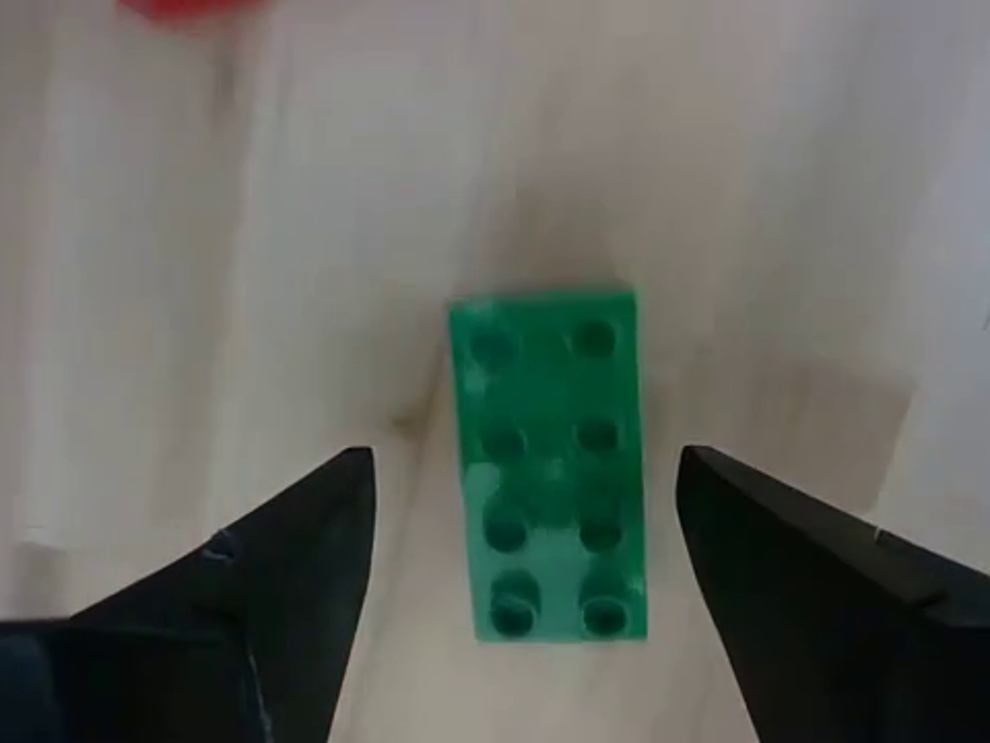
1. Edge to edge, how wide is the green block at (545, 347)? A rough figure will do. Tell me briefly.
3cm, roughly.
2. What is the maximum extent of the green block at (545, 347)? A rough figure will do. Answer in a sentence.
That's around 6cm.
